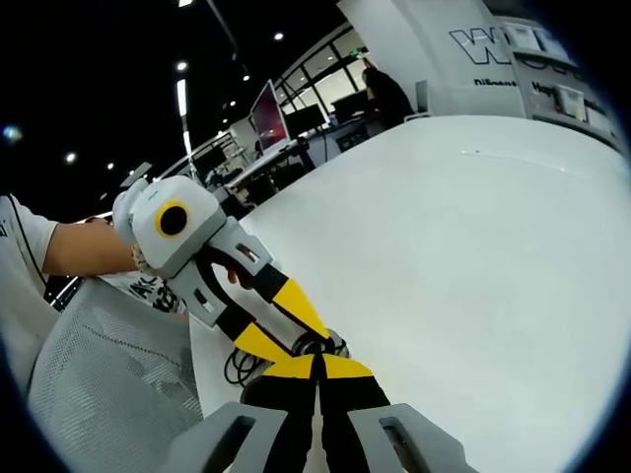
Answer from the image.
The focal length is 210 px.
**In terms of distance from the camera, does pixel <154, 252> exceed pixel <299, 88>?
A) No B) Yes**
A)

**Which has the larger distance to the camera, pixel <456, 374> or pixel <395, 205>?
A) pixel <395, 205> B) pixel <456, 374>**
A)

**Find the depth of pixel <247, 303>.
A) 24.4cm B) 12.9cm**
A)

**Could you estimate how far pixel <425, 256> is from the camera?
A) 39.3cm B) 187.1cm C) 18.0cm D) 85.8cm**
C)

